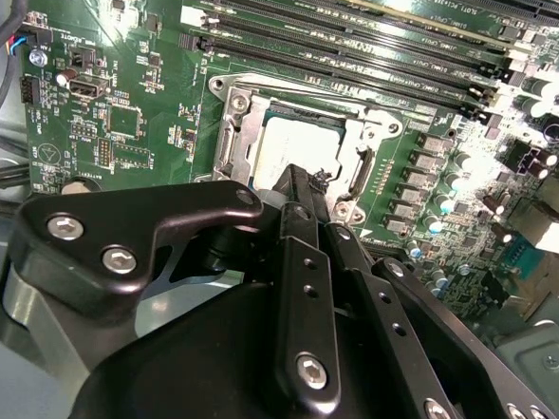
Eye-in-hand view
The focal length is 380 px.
Range to the spot at [515, 267]? Answer in a sentence. From the lens, the spot at [515, 267] is about 0.241 m away.
What is the distance between the spot at [234, 189] and the spot at [225, 208], measured point to point? Answer in a sentence. The distance from the spot at [234, 189] to the spot at [225, 208] is 0.012 m.
the depth at the spot at [234, 189]? Answer in a sentence. The range from the camera to the spot at [234, 189] is 0.113 m.
Which is nearer in depth, the spot at [251, 4] or the spot at [225, 208]? Answer in a sentence. Depth-wise, of the spot at [251, 4] and the spot at [225, 208], the nearer is the spot at [225, 208].
Which is at a greater distance from the camera, the spot at [39, 23] or the spot at [228, 202]? Answer in a sentence. Of the spot at [39, 23] and the spot at [228, 202], the one sitting further away is the spot at [39, 23].
Estimate the distance that separates the spot at [515, 267] and the spot at [278, 395]. Answer in a sentence. Taking depth into account, the spot at [515, 267] and the spot at [278, 395] are 0.236 m apart.
The spot at [278, 395] is how far from the camera? Answer in a sentence. Looking through the camera, the spot at [278, 395] is about 0.060 m away.
